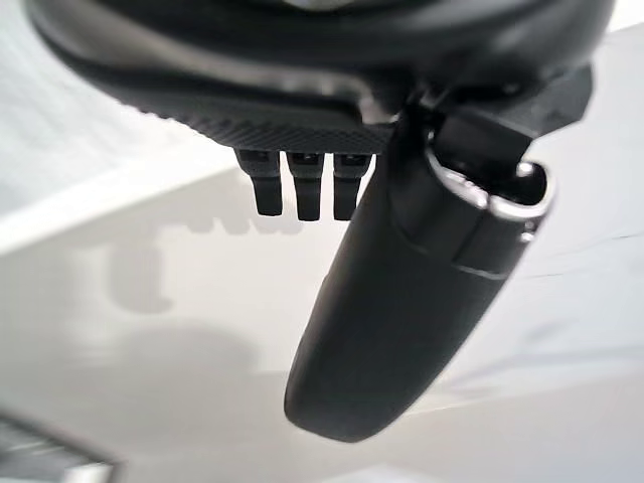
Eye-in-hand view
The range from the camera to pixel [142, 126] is 235 millimeters.
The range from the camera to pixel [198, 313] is 342 millimeters.
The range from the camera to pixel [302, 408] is 98 millimeters.
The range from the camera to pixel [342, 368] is 80 millimeters.
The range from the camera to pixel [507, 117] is 45 millimeters.
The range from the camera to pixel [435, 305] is 61 millimeters.
